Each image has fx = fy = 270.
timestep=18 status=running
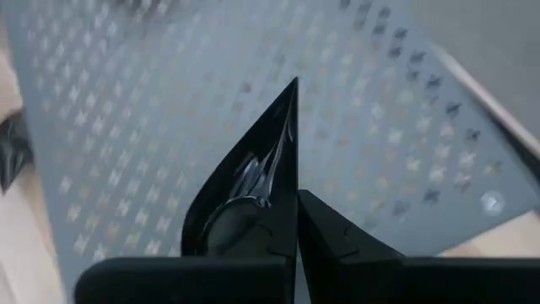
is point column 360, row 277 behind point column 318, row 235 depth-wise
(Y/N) N.
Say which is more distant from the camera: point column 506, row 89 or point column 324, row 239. Point column 506, row 89.
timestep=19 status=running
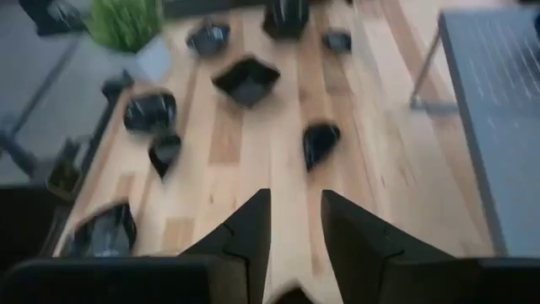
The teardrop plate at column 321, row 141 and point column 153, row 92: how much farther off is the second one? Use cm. 8.3 cm.
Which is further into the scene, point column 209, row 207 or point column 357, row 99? Point column 357, row 99.
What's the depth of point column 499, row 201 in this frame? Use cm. 16.9 cm.
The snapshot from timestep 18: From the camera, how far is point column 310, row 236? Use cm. 8.1 cm.
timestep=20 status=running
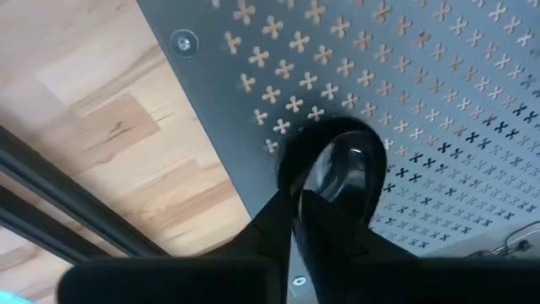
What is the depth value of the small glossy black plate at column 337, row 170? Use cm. 12.8 cm.
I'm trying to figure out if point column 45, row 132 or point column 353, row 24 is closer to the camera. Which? Point column 353, row 24.
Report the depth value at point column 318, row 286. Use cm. 8.3 cm.
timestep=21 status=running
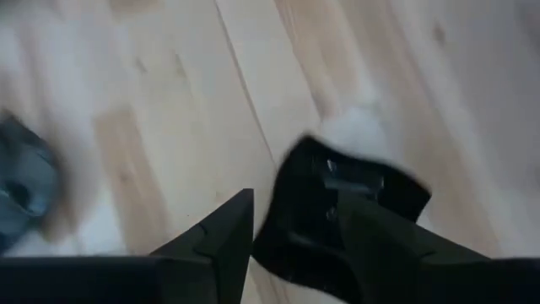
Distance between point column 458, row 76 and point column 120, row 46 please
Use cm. 27.4 cm.
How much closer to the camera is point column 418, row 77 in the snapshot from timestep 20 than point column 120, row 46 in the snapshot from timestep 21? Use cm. 11.5 cm.
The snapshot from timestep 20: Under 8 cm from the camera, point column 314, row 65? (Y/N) N.
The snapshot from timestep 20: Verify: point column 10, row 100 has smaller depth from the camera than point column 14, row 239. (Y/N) Y.
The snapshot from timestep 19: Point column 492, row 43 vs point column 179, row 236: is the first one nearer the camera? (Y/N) Y.
